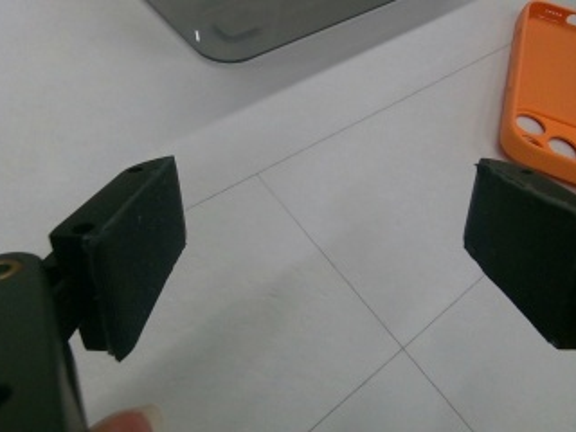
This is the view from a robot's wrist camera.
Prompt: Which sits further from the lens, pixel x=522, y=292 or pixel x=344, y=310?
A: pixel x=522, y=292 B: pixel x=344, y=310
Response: B

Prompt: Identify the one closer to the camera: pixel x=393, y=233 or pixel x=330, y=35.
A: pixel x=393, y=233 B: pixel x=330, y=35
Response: A

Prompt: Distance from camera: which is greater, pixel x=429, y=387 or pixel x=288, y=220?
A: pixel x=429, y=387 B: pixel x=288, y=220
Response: B

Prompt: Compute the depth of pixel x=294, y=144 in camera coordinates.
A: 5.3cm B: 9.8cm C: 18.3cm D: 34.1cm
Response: C

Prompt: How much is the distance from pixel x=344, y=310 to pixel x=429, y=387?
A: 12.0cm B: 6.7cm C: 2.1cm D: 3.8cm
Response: D

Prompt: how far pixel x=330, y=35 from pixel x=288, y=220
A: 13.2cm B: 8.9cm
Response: A

